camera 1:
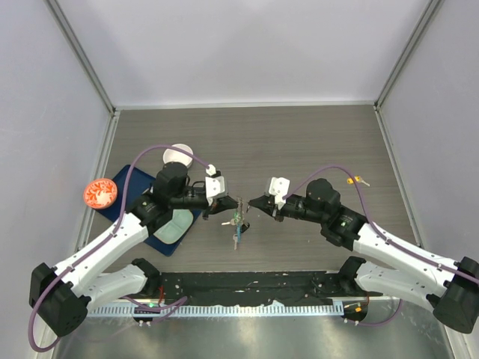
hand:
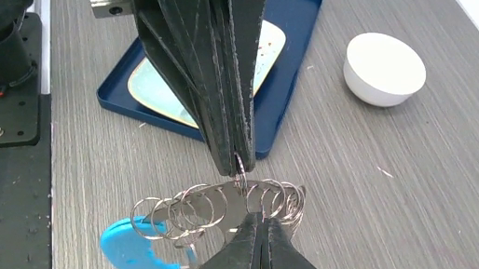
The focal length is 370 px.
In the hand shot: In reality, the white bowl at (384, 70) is 10.6 cm wide.
